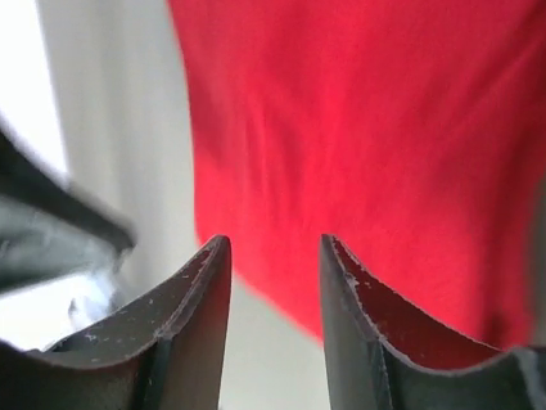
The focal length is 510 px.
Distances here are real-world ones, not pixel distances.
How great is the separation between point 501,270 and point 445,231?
0.024 m

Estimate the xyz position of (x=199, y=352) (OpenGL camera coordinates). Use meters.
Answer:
(-0.013, -0.026, -0.090)

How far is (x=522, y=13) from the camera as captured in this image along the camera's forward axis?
139 millimetres

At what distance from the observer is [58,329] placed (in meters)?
0.962

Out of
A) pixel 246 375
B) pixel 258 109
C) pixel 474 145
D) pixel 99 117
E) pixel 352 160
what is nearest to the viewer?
pixel 474 145

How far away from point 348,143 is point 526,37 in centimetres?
8.7

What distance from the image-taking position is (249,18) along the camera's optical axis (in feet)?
0.811

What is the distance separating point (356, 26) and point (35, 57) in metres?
0.666

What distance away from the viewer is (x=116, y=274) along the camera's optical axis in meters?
0.716

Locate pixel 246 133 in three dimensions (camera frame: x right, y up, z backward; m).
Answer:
(-0.015, 0.040, -0.278)

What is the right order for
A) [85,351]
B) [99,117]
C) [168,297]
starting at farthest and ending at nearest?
[99,117], [168,297], [85,351]

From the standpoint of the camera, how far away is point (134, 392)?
51 mm

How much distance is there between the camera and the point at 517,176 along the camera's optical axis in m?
0.158

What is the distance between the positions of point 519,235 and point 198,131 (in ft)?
0.708

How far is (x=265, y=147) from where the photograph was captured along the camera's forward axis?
0.267 meters

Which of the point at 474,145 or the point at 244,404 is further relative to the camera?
the point at 244,404

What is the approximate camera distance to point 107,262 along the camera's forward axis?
0.777 feet

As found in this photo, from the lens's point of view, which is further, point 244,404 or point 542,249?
point 244,404

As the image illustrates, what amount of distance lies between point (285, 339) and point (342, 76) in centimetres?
21.4

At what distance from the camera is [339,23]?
19.8cm

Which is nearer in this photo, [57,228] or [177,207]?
[57,228]

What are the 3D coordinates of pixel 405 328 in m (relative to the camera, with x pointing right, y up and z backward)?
(0.022, -0.020, -0.083)

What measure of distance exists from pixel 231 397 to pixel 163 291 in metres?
0.420
